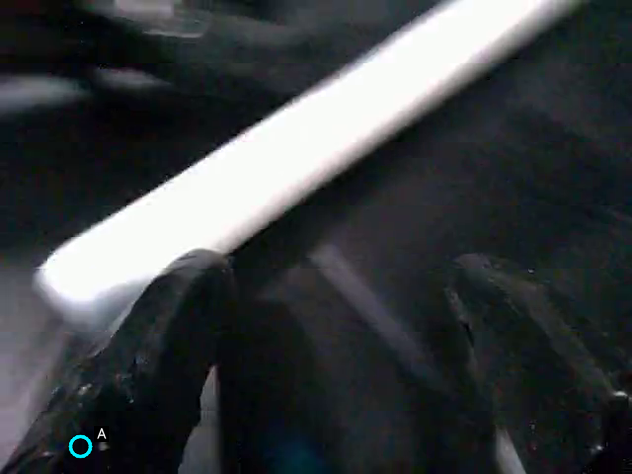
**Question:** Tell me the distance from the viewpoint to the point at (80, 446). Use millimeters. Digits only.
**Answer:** 45

